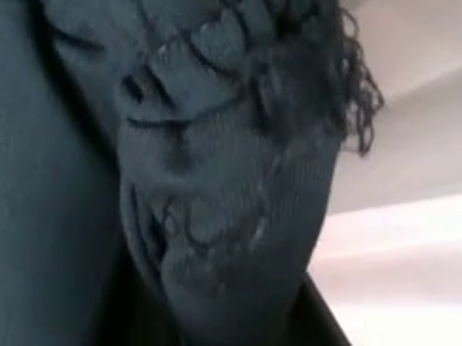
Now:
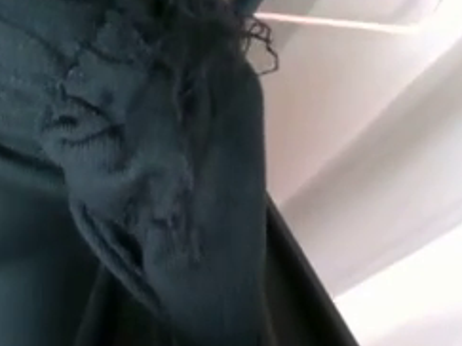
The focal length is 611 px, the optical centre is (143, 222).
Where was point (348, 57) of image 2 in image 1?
out of view
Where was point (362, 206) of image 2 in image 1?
out of view
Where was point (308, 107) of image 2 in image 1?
out of view
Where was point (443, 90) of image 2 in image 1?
out of view
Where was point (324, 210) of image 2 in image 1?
out of view
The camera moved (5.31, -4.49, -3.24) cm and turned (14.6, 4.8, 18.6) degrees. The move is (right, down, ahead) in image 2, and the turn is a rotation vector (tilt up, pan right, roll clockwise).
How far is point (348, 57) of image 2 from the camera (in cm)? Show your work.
Match in image 1: out of view, so can't triangulate
Estimated depth ≈ 58.9 cm
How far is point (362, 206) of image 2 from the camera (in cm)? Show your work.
Match in image 1: out of view, so can't triangulate
Estimated depth ≈ 66.4 cm
